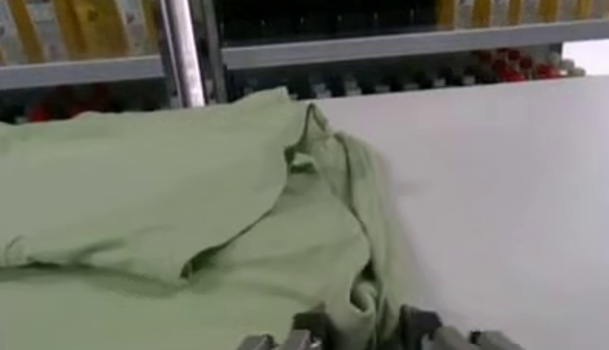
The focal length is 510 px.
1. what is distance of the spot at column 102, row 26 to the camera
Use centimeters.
97.5 cm
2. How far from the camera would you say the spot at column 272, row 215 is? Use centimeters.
30.4 cm
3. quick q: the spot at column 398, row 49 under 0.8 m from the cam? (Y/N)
N
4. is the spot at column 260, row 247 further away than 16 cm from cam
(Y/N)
Y
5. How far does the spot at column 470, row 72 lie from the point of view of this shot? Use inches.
48.5 in
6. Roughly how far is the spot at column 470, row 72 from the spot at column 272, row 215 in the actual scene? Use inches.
41.7 in
